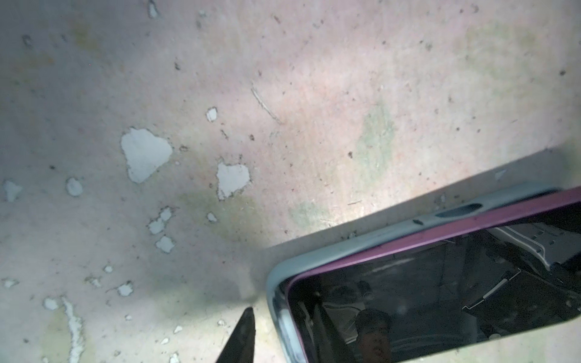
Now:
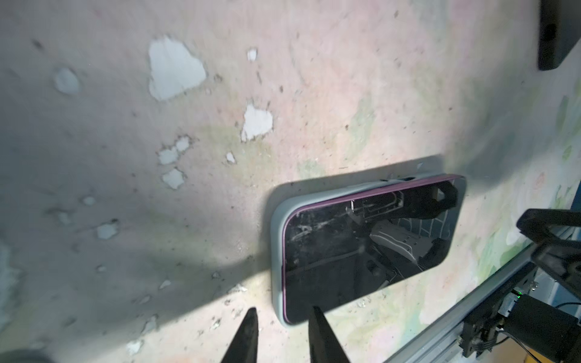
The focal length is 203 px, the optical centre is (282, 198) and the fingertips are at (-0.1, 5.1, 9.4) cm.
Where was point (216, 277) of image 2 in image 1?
[222, 324]
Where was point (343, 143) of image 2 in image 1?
[349, 174]
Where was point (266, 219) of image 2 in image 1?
[263, 271]
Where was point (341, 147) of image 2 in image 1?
[346, 180]
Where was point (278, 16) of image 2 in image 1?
[232, 63]
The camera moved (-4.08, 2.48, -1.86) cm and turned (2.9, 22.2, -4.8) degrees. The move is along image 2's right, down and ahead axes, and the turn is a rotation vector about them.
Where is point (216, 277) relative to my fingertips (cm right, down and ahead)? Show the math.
Same point in image 1: (222, 324)
Lens distortion: small
With the camera's turn undone = (222, 324) rotated by (-2.9, -22.2, 4.8) degrees = (99, 362)
Disparity in x = 99 - 216 = -117 px
Pixels from centre = 99 - 282 = -183 px
Depth = (focal length * move right - pixels from centre * move ahead) / disparity = (203 * (-4.08) - (-183) * (-1.86)) / (-117) = (-828.24 - 340.38) / (-117) = -1168.62 / (-117) = 10.0 cm
Right of the camera ≈ -3.2 cm
Down from the camera ≈ 3.6 cm
Offset = (right, down, depth) - fingertips = (-3.2, 3.6, 10.0) - (-0.1, 5.1, 9.4) = (-3.1, -1.5, 0.6) cm
Would closing now pinch that exact spot? maybe
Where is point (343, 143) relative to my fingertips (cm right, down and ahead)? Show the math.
Same point in image 1: (349, 174)
Lens distortion: small
With the camera's turn undone = (349, 174) rotated by (-2.9, -22.2, 4.8) degrees = (269, 188)
Disparity in x = 269 - 343 = -74 px
Pixels from centre = 269 - 282 = -13 px
Depth = (focal length * move right - pixels from centre * move ahead) / disparity = (203 * (-4.08) - (-13) * (-1.86)) / (-74) = (-828.24 - 24.18) / (-74) = -852.42 / (-74) = 11.5 cm
Right of the camera ≈ 3.5 cm
Down from the camera ≈ -2.9 cm
Offset = (right, down, depth) - fingertips = (3.5, -2.9, 11.5) - (-0.1, 5.1, 9.4) = (3.6, -8.0, 2.1) cm
Would closing now pinch that exact spot? no
